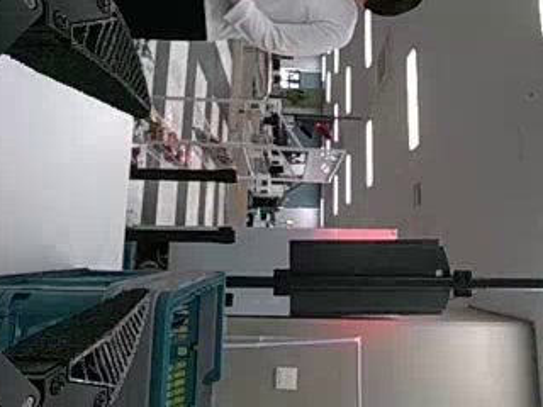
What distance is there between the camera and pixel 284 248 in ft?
7.839

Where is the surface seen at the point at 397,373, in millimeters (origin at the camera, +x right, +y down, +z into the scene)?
(771, 1039, 2187)

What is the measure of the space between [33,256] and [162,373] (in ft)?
0.991

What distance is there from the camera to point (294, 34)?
122.4 cm

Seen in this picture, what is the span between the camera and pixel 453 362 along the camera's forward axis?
7.138 ft

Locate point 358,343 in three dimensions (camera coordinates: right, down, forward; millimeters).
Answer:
(501, 800, 2071)

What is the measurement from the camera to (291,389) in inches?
86.72

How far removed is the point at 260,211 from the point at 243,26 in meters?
4.516

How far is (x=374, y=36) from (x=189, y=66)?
3.511m

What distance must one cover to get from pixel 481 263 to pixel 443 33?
2420 millimetres

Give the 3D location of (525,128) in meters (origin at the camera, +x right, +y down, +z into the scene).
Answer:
(1.686, -0.503, 2.322)

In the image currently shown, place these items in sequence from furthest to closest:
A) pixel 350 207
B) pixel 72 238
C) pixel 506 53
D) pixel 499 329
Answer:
pixel 350 207, pixel 506 53, pixel 499 329, pixel 72 238

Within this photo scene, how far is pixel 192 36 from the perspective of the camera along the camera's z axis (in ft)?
4.214

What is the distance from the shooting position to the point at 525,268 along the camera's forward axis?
2.269 metres

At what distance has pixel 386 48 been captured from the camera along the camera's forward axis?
5651 millimetres

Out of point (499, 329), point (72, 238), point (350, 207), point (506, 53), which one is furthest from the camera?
point (350, 207)

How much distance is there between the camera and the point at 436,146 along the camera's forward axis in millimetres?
3706

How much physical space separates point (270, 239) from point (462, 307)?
1.669 metres

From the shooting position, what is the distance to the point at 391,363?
2.199 meters

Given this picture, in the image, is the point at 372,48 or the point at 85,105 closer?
the point at 85,105

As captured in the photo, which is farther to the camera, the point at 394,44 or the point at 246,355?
the point at 394,44

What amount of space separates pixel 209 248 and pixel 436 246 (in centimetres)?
140.2

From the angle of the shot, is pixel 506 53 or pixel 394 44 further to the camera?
pixel 394 44
